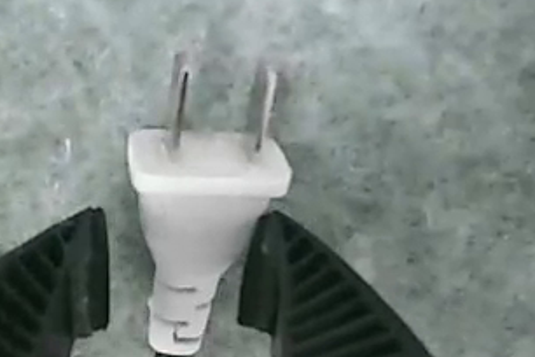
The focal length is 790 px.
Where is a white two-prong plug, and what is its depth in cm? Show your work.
Pixel: (205, 184)
Edges: (140, 210), (286, 192)
Apparent size = sqrt((286 - 140)^2 + (210 - 192)^2) = 147 px
True size ≈ 2.2 cm
Depth = focal length * true size / apparent size = 790 * 2.2 / 147 = 11.8 cm
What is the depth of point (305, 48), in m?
0.123
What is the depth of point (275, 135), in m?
0.128
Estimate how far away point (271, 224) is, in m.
0.120
